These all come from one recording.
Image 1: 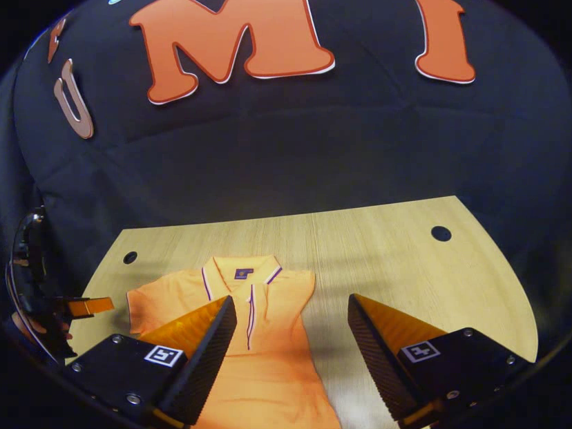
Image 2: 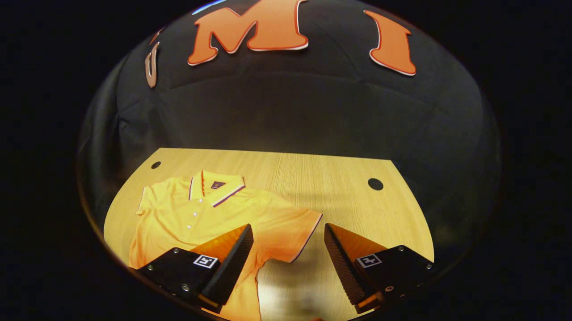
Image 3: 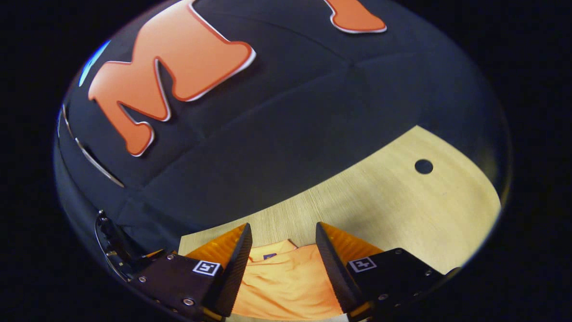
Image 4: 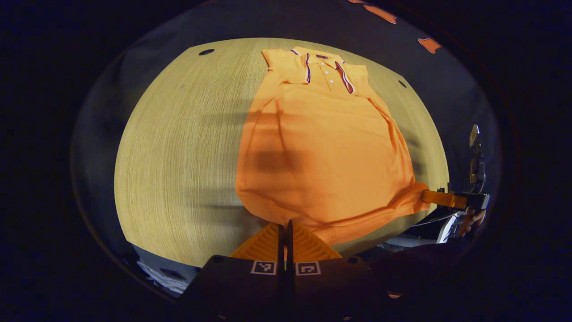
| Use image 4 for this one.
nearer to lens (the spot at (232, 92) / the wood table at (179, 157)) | The wood table at (179, 157). |
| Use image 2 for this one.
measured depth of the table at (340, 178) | 390 millimeters. |
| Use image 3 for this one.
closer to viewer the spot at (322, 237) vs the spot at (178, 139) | The spot at (322, 237). |
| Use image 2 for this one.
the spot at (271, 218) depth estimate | 280 millimeters. |
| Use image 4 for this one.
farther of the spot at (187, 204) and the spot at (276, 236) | The spot at (187, 204). |
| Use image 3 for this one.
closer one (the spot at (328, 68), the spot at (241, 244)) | The spot at (241, 244). |
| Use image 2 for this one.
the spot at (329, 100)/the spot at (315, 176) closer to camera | The spot at (329, 100). |
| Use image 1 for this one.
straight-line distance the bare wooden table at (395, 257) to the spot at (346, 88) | 381 millimeters. |
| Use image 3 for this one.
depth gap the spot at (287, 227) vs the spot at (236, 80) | 165 millimeters. |
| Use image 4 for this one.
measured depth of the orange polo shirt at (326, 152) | 239 millimeters. |
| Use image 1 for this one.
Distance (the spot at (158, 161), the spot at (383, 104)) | 504 millimeters. |
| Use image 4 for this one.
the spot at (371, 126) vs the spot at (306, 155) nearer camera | The spot at (306, 155). |
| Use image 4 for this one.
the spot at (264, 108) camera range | 250 millimeters. |
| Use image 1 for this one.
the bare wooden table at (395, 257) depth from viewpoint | 409 millimeters. |
